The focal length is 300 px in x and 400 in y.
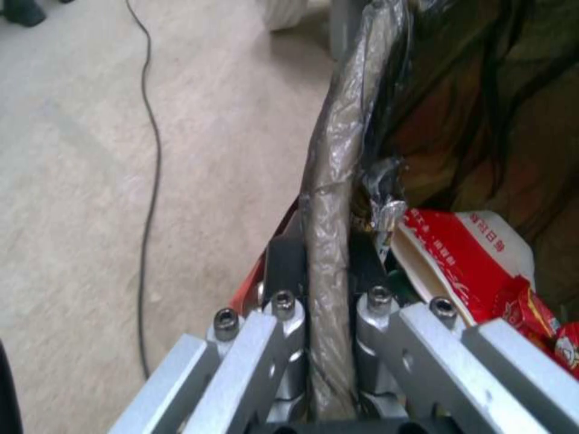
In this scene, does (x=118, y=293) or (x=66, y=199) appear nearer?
(x=118, y=293)

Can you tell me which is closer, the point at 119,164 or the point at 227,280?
the point at 227,280

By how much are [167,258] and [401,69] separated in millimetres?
399

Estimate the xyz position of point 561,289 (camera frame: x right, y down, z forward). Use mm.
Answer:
(241, 45, 254)

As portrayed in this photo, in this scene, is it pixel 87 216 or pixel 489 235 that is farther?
pixel 87 216

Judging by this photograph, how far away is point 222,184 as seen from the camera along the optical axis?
0.51 m

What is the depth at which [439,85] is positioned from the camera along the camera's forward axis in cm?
19.5

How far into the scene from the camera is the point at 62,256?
46.5cm

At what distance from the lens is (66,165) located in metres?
0.57

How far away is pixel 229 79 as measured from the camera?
64.9 centimetres

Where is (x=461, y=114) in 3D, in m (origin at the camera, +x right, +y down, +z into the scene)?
(0.133, -0.062, 0.222)

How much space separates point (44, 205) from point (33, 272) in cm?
11.3

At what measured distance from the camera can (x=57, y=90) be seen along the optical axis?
0.70 meters

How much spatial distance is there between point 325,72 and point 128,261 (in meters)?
0.47

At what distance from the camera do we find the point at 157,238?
18.21 inches

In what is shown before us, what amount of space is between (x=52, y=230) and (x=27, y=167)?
176 millimetres

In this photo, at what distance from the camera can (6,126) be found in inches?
25.43
